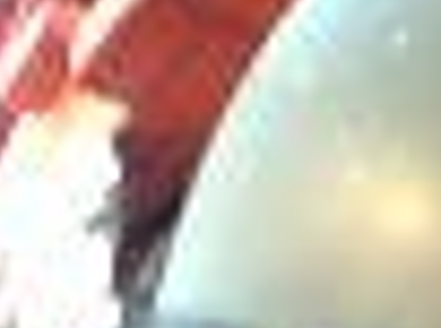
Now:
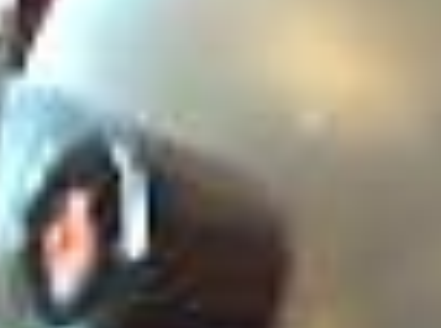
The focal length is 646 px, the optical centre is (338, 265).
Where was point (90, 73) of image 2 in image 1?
[230, 273]
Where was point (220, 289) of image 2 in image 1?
out of view
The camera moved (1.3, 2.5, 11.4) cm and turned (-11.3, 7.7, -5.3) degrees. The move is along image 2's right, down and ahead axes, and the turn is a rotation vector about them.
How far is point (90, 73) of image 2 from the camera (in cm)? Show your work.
In image 1: (230, 273)
Lens distortion: too large to triangulate
Depth by eye ~ 47.4 cm
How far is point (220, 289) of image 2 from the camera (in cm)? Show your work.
In image 1: out of view, so can't triangulate
Depth by eye ~ 28.2 cm
